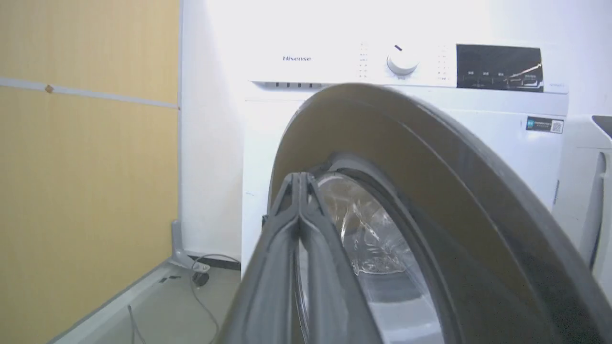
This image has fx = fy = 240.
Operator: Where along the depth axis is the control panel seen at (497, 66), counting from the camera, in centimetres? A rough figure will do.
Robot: about 40 cm
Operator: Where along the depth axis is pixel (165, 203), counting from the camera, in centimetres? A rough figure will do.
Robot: about 103 cm
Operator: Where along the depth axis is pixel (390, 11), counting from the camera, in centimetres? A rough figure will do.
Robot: about 42 cm
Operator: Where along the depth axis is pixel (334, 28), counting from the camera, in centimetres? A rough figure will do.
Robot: about 44 cm
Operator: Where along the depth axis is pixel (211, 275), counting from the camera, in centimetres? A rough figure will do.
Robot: about 109 cm
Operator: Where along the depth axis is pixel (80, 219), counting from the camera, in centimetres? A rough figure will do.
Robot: about 70 cm
